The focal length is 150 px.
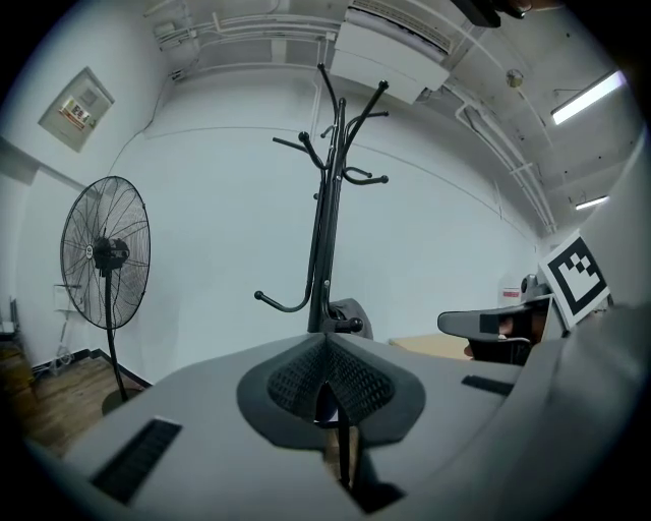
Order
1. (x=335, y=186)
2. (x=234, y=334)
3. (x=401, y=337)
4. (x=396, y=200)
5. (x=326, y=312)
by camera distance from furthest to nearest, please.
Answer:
(x=396, y=200) → (x=401, y=337) → (x=234, y=334) → (x=335, y=186) → (x=326, y=312)

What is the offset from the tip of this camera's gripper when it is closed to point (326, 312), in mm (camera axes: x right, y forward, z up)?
(-6, 202, -60)

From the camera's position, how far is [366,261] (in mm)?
976

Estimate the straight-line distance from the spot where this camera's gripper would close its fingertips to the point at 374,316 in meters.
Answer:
0.953

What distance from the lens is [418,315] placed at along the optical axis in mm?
1010

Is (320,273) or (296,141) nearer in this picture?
(320,273)

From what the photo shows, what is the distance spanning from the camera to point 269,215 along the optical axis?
2.923ft

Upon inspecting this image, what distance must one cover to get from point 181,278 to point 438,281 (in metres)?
1.845

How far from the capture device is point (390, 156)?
3.705ft

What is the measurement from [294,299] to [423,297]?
3.081 feet

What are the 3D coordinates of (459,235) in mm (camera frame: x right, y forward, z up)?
(1276, 1186, 221)

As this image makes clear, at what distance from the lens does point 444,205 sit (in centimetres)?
118.9

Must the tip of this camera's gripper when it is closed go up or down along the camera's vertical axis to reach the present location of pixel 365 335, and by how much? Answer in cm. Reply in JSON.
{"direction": "down", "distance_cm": 15.6}

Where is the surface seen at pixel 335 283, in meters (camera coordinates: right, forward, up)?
(0.061, 0.922, -0.149)

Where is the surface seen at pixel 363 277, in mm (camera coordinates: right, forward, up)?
(246, 961, -118)

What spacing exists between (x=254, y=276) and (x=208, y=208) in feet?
1.815

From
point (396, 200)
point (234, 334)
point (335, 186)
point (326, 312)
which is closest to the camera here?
point (326, 312)

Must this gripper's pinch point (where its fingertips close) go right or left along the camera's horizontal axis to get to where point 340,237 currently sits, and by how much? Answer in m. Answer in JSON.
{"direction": "right", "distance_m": 0.088}

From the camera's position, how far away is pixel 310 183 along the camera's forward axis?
964 millimetres

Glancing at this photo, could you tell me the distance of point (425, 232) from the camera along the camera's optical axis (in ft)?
3.615

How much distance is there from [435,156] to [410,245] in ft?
3.808

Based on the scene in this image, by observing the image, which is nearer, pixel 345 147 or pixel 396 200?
pixel 345 147

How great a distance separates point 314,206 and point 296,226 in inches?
7.09

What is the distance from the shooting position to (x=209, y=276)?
2.582 feet

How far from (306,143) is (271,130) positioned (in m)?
1.108

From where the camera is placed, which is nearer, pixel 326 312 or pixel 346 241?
pixel 326 312

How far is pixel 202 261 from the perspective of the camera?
2.588 ft
